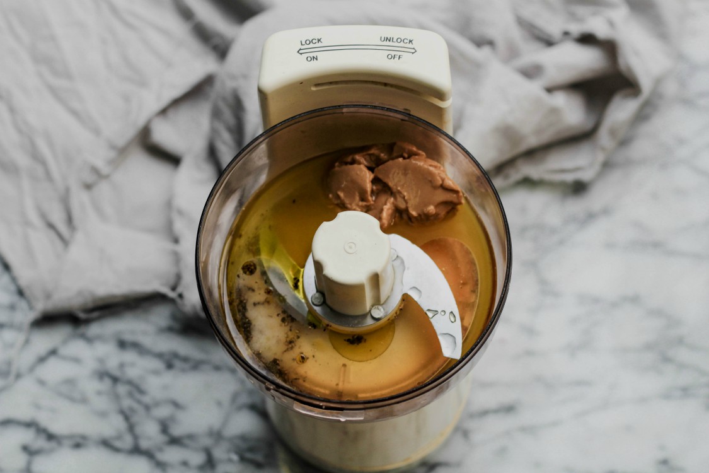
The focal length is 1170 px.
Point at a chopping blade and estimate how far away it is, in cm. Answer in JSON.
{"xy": [406, 281], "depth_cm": 60.3}
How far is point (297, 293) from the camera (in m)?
0.610
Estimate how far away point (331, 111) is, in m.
0.629
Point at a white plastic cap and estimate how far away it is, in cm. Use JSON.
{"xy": [352, 262], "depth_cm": 56.5}
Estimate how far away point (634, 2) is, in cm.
80.2
